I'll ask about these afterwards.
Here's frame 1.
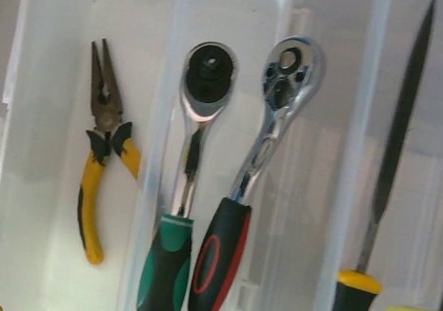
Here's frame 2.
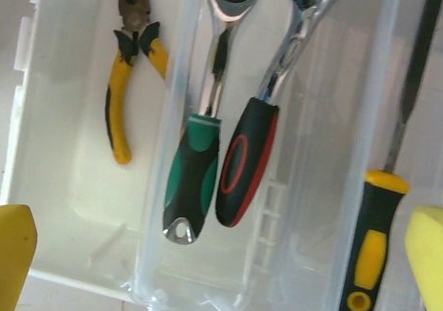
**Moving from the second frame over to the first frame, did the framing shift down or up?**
Up

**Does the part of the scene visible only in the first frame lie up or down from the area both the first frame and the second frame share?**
Up

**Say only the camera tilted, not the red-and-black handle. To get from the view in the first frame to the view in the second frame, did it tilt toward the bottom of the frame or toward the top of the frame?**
Toward the bottom of the frame

